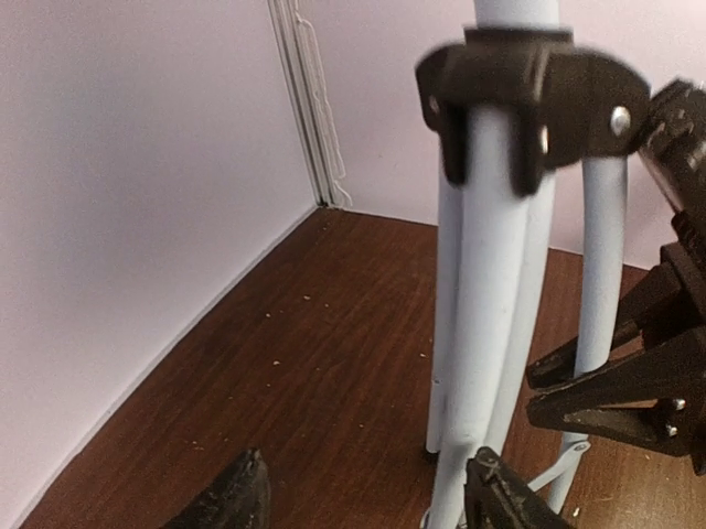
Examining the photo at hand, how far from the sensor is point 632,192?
1.418 ft

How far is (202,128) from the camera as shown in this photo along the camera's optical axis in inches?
18.55

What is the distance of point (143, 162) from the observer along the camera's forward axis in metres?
0.407

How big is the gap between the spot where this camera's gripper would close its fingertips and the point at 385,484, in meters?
0.248

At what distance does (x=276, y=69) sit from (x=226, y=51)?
11.2 centimetres

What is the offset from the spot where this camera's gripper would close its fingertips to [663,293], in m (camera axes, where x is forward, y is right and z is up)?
(0.023, 0.121, 0.046)

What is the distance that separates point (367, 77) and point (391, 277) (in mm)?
329

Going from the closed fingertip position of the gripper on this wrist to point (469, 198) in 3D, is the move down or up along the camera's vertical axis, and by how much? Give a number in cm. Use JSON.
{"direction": "up", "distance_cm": 6.8}

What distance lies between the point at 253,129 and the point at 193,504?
1.925 ft

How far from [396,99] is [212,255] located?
1.248ft

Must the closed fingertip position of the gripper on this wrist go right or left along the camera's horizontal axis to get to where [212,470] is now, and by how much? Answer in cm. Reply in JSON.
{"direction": "left", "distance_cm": 15.6}

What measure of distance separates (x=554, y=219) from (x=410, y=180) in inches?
10.08

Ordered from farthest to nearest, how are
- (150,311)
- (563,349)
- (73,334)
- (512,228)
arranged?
(150,311) > (73,334) > (563,349) > (512,228)

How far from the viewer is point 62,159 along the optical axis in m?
0.312

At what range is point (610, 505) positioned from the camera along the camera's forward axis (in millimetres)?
234

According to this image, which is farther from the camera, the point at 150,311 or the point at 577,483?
the point at 150,311

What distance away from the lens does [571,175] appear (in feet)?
1.562

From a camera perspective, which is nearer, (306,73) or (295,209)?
(306,73)

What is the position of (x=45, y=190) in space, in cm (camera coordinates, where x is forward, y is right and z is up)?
(30.3, -35.3, 9.6)

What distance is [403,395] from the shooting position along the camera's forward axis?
37.1cm

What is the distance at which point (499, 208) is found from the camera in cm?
6.6

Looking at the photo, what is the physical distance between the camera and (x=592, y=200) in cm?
8.5

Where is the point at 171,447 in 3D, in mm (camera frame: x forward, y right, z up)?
(350, -215, -194)

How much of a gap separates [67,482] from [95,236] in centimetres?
31.4

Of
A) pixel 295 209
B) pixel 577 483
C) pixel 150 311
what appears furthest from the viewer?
pixel 295 209

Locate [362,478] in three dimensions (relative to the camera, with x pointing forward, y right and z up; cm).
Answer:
(30.7, 0.0, -18.7)
